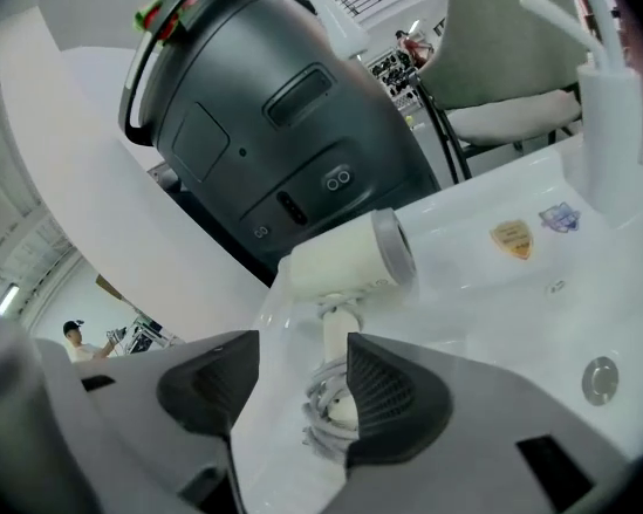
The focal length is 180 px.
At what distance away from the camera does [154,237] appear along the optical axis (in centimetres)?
30.5

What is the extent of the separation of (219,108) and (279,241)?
0.33 m

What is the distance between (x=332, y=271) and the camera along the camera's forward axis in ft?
0.56

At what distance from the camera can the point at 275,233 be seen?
0.43 m

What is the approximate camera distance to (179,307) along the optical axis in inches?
12.88

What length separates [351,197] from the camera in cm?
34.9

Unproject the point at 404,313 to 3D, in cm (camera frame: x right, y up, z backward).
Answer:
(8.0, -5.4, -16.0)

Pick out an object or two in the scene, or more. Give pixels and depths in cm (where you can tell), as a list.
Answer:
- large dark grey bin (273, 124): 26.5 cm
- hair dryer (342, 259): 16.4 cm
- drain (597, 379)

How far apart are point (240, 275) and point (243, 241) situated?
0.321ft

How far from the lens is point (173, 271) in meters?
0.33

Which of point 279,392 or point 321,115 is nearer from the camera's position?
point 279,392

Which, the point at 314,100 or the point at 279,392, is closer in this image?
the point at 279,392

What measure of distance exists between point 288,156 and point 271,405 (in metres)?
0.39

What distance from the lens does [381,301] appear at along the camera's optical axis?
17.8 cm

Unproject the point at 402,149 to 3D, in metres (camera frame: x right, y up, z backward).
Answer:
(0.161, 0.207, -0.298)

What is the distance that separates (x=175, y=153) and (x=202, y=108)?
154mm

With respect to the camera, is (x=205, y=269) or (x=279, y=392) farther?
(x=205, y=269)

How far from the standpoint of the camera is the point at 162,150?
31.9 cm
